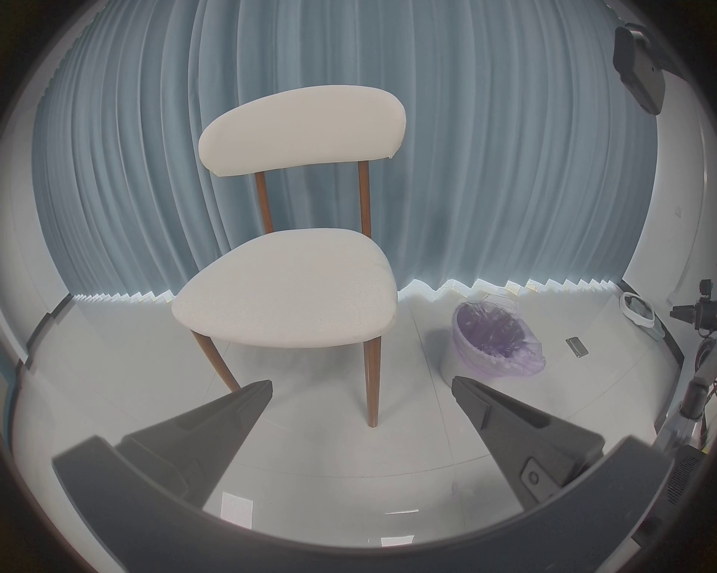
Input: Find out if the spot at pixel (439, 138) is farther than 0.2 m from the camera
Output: Yes
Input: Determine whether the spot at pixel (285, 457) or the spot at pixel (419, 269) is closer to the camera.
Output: The closer one is the spot at pixel (285, 457).
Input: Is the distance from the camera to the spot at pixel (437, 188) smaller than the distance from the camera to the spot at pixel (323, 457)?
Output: No
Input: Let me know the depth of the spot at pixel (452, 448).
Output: 0.411 m, roughly.
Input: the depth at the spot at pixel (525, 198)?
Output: Somewhere near 0.650 m.
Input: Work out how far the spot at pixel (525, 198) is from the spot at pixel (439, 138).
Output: Close to 0.471 m.
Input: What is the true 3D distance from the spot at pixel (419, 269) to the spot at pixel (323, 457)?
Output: approx 0.850 m
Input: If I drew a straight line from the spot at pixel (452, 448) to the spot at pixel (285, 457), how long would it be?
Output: Around 0.461 m, point to point.
